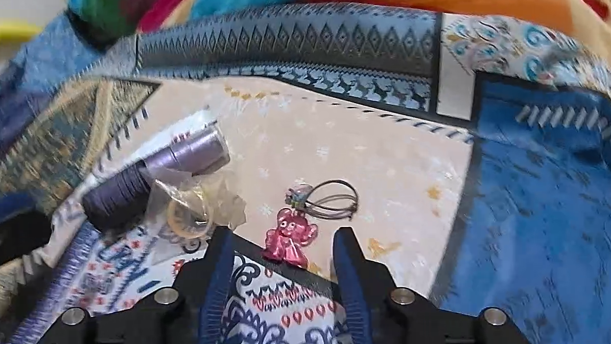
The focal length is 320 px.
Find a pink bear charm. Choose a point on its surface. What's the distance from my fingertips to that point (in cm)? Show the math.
Where the fingertips would meet: pixel (281, 246), depth ≈ 12.9 cm
Pink bear charm: pixel (293, 232), depth ≈ 14.5 cm
Forward = object depth - fingertip depth = 14.5 - 12.9 = 1.6 cm
Right of the fingertips ≈ 0.6 cm
Down from the fingertips ≈ -0.2 cm
Straight-line distance = sqrt(forward^2 + right^2 + down^2) = sqrt(1.6^2 + 0.6^2 + (-0.2)^2) = 1.7 cm
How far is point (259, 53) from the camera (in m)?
0.296
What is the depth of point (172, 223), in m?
0.156
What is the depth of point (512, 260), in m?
0.112
